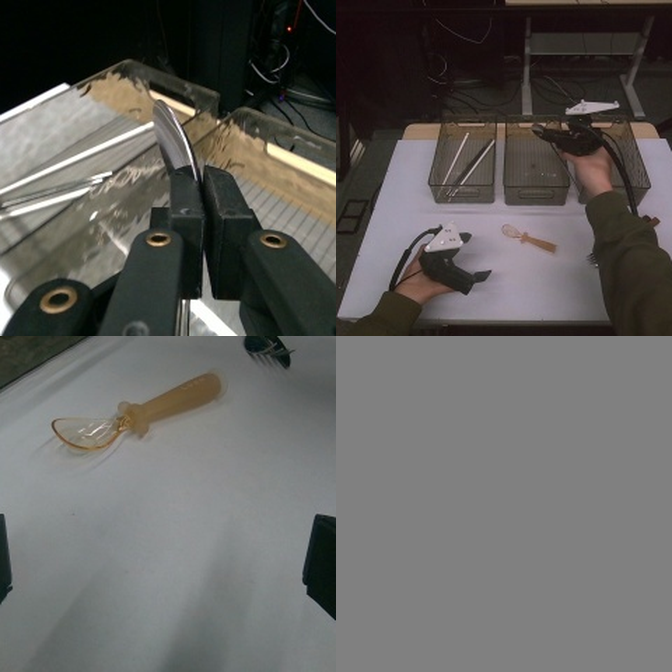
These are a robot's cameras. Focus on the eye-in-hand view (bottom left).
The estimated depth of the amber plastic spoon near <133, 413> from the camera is 7.2 inches.
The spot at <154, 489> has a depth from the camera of 6.5 inches.
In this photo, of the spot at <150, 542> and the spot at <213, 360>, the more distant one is the spot at <213, 360>.
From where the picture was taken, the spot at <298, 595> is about 5.6 inches away.
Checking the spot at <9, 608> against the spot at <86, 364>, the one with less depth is the spot at <9, 608>.
